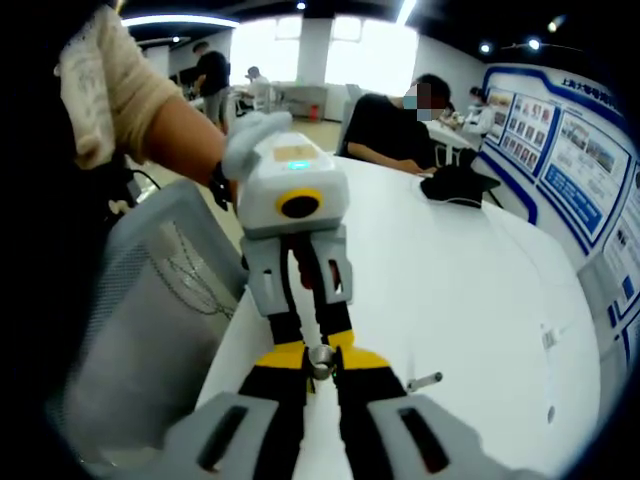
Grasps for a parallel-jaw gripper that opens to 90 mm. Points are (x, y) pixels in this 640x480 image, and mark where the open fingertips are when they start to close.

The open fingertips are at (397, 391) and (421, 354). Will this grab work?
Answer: No

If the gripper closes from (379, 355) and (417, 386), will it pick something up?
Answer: No

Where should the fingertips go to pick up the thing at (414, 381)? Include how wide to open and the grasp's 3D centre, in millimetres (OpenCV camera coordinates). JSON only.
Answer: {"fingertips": [[420, 393], [426, 372]], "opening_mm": 26, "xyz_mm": [108, 145, 173]}

